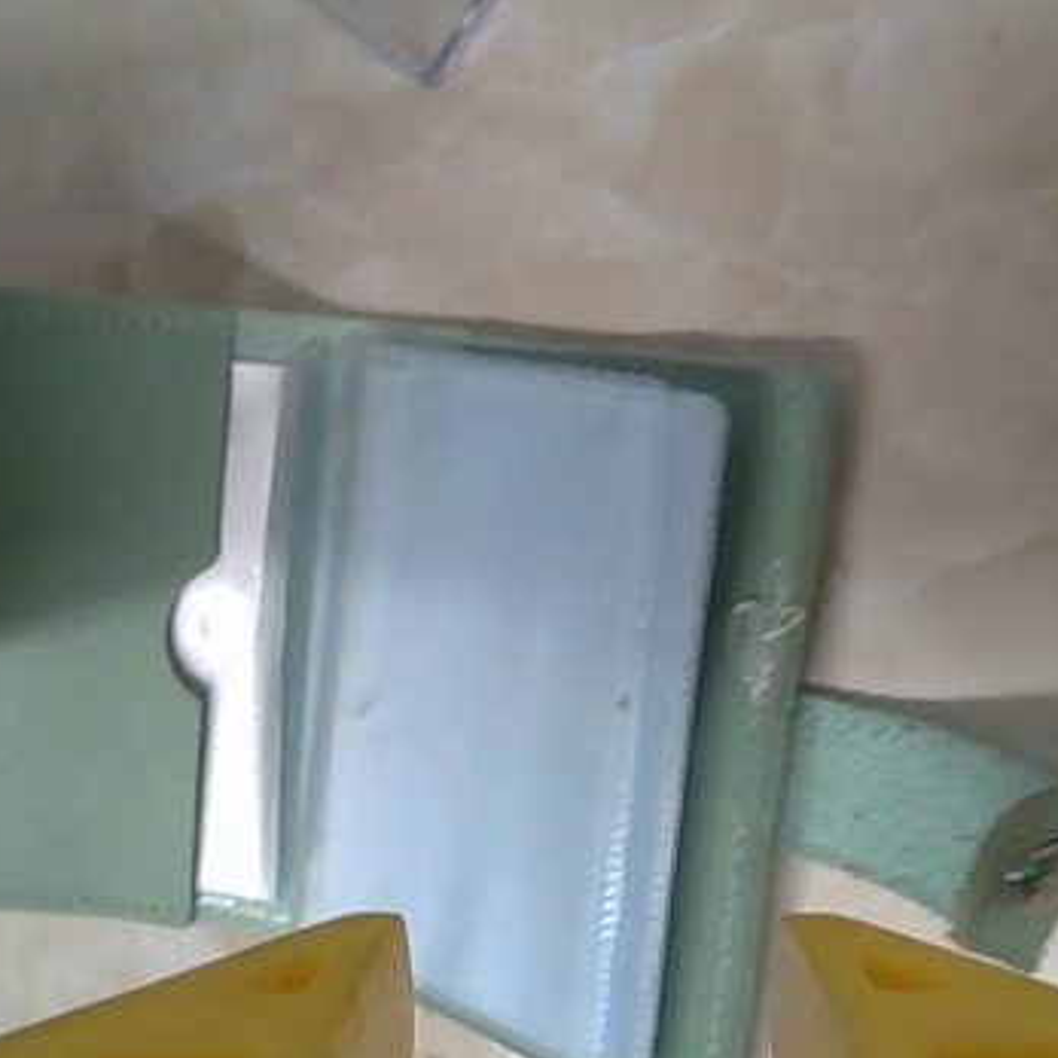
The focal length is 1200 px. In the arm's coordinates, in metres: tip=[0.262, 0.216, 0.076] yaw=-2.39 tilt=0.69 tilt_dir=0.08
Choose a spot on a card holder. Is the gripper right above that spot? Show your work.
Card holder: pixel (339, 690)
Going straight down, the gripper lands at: (884, 781)
Offset right in the picture ≈ -0.091 m
Offset up in the picture ≈ 0.003 m
Picture right, in the arm's axes = (cos(yaw), sin(yaw)) = (cos(-2.39), sin(-2.39)) = (-0.731, -0.683)
Picture up, in the arm's axes = (-sin(yaw), cos(yaw)) = (0.683, -0.731)
Move = offset right · picture right + offset up · picture up = -0.091 · (-0.731, -0.683) + 0.003 · (0.683, -0.731) = (0.069, 0.060) m
Goal = tip + move = (0.262, 0.216) + (0.069, 0.060) = (0.331, 0.276) m
Length of the move = √(0.069² + 0.060²) = 0.091 m
Lined up (within 0.02 m)? 0.091 ≥ 0.02, so no
